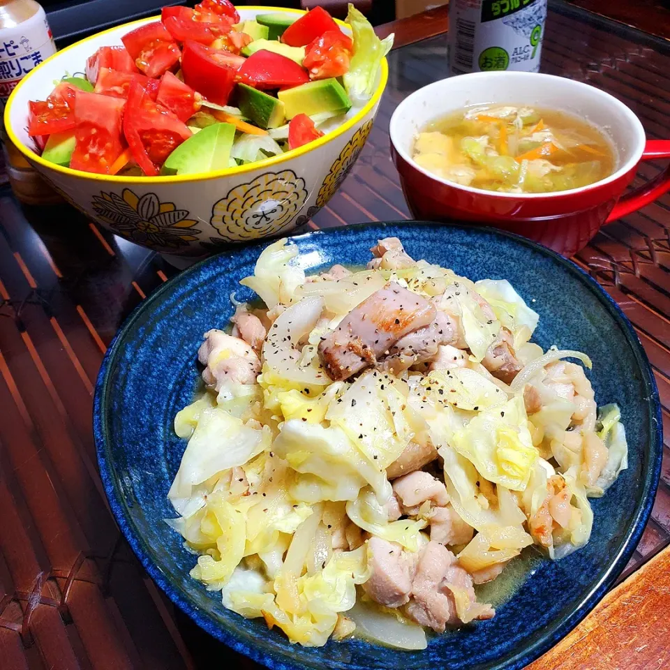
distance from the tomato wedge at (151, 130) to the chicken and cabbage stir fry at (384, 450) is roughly 201 mm
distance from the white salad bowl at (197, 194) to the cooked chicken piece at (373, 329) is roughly 111 mm
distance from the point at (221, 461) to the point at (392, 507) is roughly 76 mm
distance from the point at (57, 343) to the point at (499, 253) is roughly 243 mm
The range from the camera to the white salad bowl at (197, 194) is 419 mm.
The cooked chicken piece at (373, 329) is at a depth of 385 mm.
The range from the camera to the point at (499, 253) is 451 mm.
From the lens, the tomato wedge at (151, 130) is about 435 mm away.
